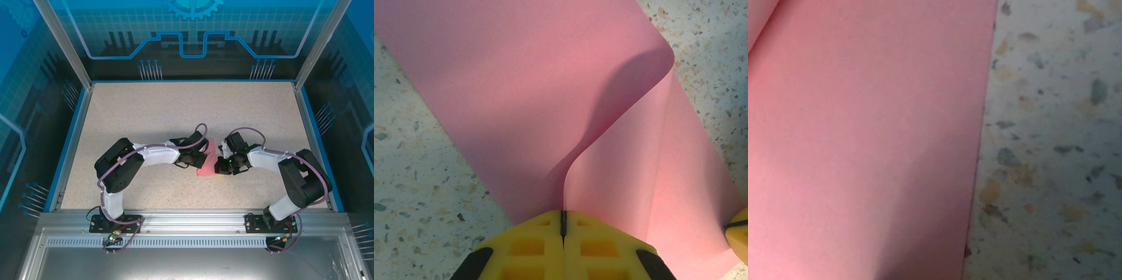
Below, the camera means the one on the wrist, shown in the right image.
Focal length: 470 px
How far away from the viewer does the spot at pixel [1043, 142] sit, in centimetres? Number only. 7.0
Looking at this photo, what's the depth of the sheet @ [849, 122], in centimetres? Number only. 8.3
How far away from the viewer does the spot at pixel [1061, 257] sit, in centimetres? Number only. 7.4
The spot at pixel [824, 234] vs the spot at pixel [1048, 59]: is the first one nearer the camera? no
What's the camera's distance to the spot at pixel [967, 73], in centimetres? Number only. 7.2
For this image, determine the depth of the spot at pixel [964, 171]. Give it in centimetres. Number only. 7.6
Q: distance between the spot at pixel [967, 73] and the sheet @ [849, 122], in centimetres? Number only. 2.4
